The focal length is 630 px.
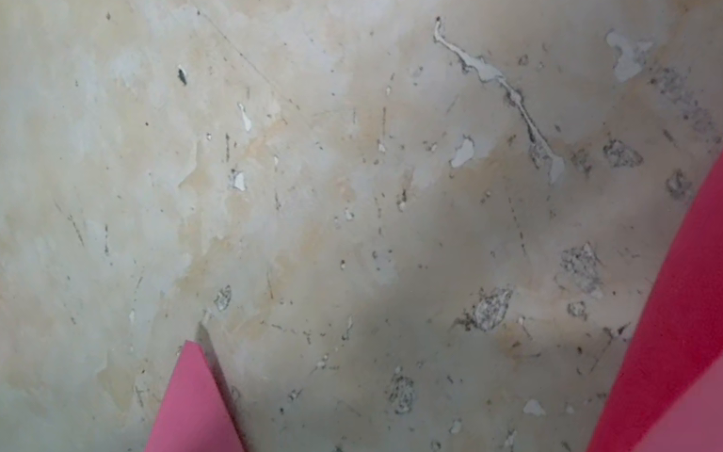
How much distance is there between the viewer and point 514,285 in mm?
186

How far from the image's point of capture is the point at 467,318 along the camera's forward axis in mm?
202

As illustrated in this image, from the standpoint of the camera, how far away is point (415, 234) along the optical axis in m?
0.21

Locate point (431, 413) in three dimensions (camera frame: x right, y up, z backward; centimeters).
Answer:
(2.6, -6.1, -22.3)

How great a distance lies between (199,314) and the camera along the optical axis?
318 mm

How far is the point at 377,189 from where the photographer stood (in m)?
0.22

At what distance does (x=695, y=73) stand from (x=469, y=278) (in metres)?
0.09

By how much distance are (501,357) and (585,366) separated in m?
0.03

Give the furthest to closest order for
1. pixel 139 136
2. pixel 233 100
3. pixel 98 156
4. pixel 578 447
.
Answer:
pixel 98 156 → pixel 139 136 → pixel 233 100 → pixel 578 447

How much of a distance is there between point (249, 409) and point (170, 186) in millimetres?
97

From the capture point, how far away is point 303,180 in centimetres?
24.5

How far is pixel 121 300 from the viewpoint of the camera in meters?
0.36

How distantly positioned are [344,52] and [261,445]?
173 millimetres

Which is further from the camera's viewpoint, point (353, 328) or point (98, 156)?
point (98, 156)

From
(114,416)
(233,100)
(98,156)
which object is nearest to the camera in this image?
(233,100)

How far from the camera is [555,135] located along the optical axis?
6.51 inches

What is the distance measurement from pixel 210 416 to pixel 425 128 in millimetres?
175

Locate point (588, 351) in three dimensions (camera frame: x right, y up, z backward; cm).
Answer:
(6.5, -3.4, -17.2)

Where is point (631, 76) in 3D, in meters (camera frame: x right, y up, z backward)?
(0.067, 0.035, -0.146)

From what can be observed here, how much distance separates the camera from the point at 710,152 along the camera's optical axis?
0.14m

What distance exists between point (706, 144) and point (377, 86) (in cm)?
10.7

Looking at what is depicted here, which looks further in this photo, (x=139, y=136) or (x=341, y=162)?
(x=139, y=136)
